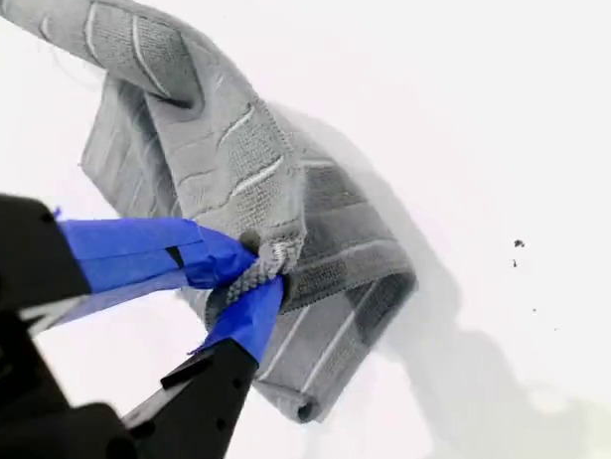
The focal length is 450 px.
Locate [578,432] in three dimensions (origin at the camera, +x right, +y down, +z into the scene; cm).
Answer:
(10.6, 7.9, 17.4)

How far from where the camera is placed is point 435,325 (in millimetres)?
209

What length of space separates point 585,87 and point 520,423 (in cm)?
13.7

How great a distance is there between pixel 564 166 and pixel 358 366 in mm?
131

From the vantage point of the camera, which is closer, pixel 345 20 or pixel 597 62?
pixel 597 62

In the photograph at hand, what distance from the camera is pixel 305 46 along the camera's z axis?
254mm

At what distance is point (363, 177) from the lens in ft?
0.754

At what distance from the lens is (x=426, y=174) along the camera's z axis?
20.9 centimetres

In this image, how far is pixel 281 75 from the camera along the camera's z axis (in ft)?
0.871

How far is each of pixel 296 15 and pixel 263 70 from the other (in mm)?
36

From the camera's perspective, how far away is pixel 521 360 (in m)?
0.186

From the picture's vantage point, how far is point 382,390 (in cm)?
22.9

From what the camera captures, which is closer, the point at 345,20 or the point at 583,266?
the point at 583,266

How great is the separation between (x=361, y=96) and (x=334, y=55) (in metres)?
0.030

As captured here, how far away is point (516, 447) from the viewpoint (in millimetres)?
189

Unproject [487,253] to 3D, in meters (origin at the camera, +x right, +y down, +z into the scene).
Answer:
(0.078, 0.010, 0.193)

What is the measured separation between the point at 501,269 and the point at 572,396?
0.180ft

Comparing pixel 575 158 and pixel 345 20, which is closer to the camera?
pixel 575 158

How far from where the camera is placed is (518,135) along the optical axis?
0.605ft

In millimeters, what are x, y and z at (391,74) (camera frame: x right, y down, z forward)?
(43, -77, 221)

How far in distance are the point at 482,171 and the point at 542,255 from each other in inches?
1.68
